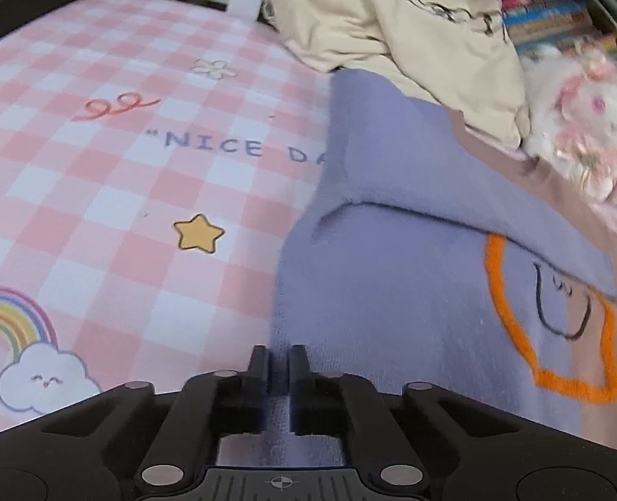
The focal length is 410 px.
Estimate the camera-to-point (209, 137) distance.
approximately 253 millimetres
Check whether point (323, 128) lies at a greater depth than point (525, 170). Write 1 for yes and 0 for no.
0
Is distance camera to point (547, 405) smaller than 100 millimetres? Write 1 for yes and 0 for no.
0
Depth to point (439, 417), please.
approximately 79 millimetres
